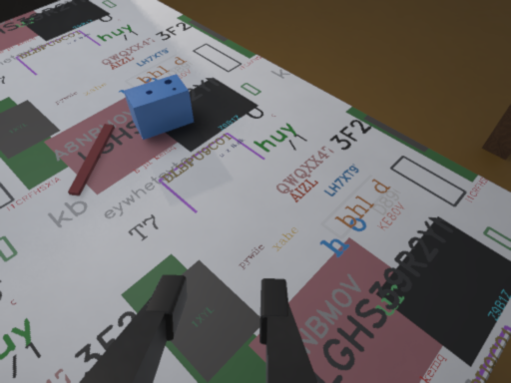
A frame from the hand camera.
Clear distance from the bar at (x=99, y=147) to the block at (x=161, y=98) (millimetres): 26 mm
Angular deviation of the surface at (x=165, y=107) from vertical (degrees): 0°
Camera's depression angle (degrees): 52°
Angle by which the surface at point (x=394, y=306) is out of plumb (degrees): 90°
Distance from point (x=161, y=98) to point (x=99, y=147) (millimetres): 102 mm
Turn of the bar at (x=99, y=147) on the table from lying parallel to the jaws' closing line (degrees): 85°
